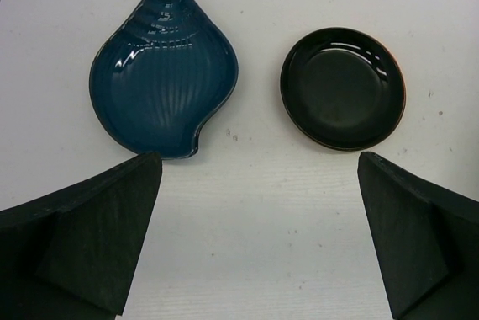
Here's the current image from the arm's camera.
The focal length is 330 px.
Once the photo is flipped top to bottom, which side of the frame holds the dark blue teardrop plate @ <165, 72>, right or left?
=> left
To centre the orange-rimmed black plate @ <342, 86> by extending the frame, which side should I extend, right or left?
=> right
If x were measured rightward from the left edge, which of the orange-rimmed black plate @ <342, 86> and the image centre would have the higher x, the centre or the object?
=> the object
